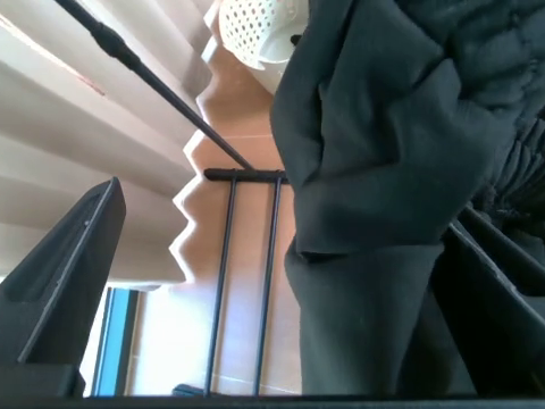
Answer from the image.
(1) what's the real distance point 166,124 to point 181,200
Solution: 1.2 ft
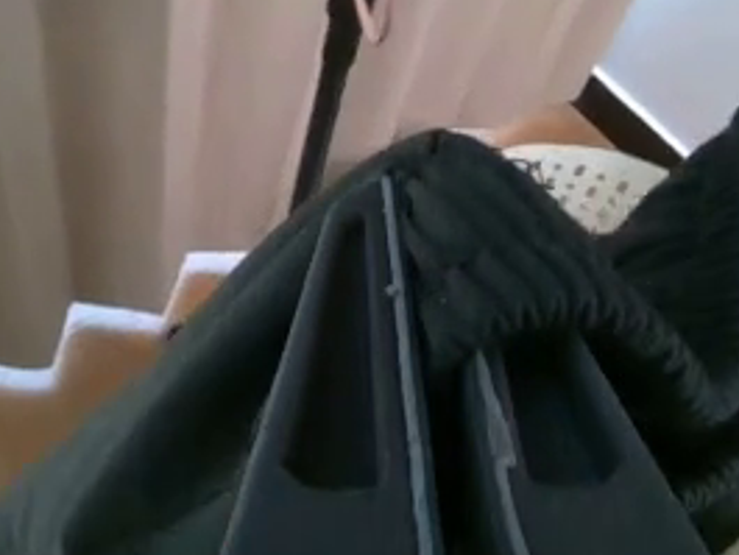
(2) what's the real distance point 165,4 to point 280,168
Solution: 1.1 ft
